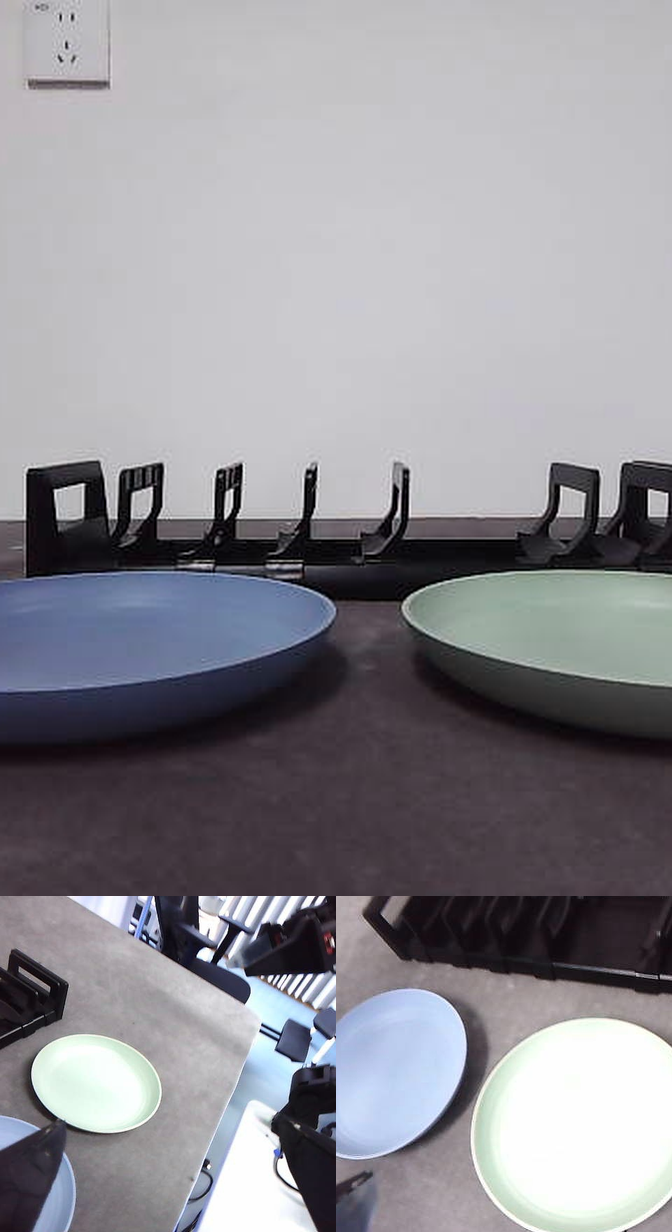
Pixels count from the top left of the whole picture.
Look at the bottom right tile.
Horizontal and vertical move so the jaws point at the rack located at (567,921)? Answer in a sentence. Lining the jaws up with the rack located at (567,921) requires a translation of 3.1 centimetres to the right and 7.3 centimetres up.
does the blue plate located at (384,1073) fall within 20 centimetres of gripper tips
(yes/no) No
Where's the green plate located at (587,1126) relative to the claw, left or right? Answer in a sentence. Measured against the claw, the green plate located at (587,1126) lies right.
Moving forward 26 centimetres along where it's aimed, does the hand stay short of the rack located at (567,921)? (yes/no) Yes
